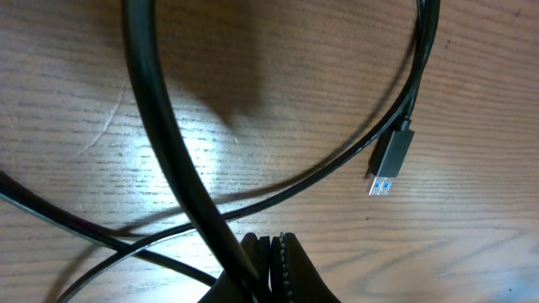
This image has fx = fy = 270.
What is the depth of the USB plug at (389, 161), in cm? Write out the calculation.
Physical size ~ 1.7 cm
Edges: (372, 155), (400, 166)
Apparent size = sqrt((400 - 372)**2 + (166 - 155)**2) = 30 px
Distance = focal length * physical size / apparent size = 270 * 1.7 / 30 = 15.3 cm
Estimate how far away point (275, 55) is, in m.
0.106
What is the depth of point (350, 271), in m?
0.208
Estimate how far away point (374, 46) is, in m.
0.116
